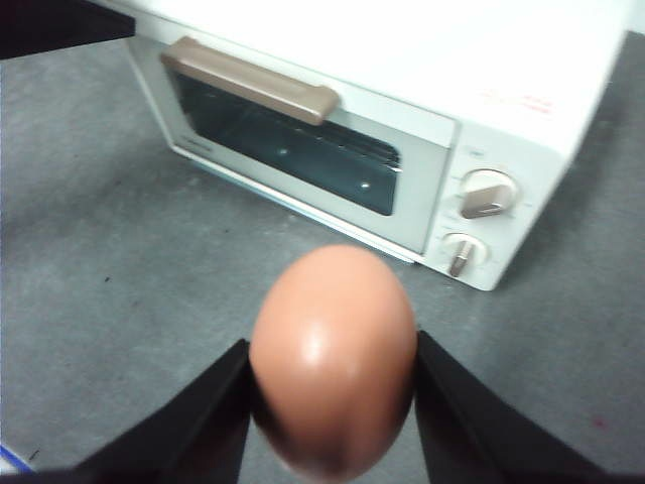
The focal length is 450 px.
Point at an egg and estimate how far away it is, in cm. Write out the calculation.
Position in the image: (333, 353)
Opposite edges: (251, 363), (413, 363)
Apparent span = 413 − 251 = 162 px
Physical span ≈ 3.6 cm
Distance = focal length × physical span / apparent span = 450 × 3.6 / 162 = 10.0 cm
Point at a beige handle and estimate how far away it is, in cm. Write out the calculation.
Position in the image: (307, 103)
Opposite edges: (242, 97), (254, 65)
Apparent span = √((254 − 242)² + (97 − 65)²) = 34 px
Physical span ≈ 2.4 cm
Distance = focal length × physical span / apparent span = 450 × 2.4 / 34 = 31.8 cm
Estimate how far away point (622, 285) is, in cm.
41.8
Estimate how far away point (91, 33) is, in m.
0.331
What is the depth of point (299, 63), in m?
0.296
